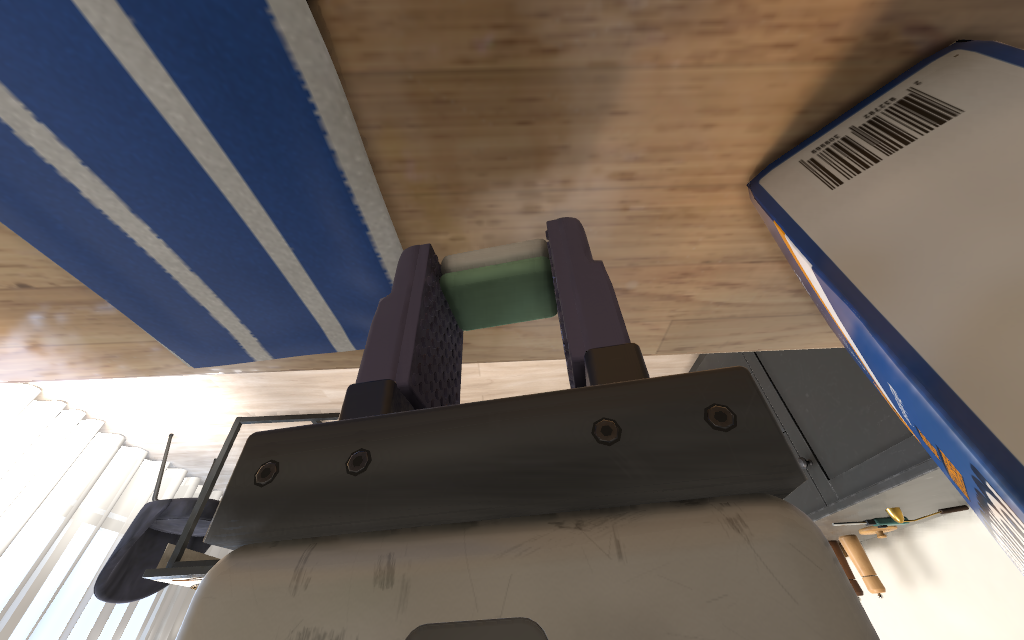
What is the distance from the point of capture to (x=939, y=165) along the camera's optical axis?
105mm

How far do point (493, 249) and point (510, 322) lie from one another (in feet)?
0.09

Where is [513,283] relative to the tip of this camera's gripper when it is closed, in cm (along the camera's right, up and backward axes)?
(0.5, -0.4, 1.3)

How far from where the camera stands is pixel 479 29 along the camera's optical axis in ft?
0.36

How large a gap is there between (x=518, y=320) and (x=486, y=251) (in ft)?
0.09

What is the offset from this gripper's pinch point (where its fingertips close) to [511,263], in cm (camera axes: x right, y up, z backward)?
(0.4, 0.2, 1.5)

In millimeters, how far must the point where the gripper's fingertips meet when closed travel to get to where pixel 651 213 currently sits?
77

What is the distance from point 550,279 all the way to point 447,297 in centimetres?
3.3

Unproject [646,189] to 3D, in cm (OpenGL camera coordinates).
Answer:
(5.5, 5.3, -15.3)

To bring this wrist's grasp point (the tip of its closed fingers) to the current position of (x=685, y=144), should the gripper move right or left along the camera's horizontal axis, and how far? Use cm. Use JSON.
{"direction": "right", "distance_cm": 6.8}

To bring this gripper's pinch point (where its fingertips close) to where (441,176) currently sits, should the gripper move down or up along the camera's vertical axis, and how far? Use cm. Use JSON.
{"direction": "up", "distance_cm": 4.0}

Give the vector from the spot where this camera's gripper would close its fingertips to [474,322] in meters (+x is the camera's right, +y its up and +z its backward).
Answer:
(-0.009, -0.016, 0.000)

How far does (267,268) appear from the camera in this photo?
0.563 ft

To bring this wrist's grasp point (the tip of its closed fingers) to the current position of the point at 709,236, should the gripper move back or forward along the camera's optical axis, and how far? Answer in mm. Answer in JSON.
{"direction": "forward", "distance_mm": 42}

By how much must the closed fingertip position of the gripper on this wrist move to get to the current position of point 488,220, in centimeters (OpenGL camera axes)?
(-0.6, 2.7, -3.0)

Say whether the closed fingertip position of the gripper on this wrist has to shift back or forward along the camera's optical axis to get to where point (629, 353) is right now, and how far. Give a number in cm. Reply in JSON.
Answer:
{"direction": "back", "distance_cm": 5.4}

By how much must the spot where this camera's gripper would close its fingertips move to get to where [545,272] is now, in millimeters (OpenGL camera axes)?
(14, -1, 16)

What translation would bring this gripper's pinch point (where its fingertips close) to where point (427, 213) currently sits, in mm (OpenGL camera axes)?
(-31, 29, -26)

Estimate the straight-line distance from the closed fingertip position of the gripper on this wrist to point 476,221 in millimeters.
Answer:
41

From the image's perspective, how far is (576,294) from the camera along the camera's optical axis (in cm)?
9.1
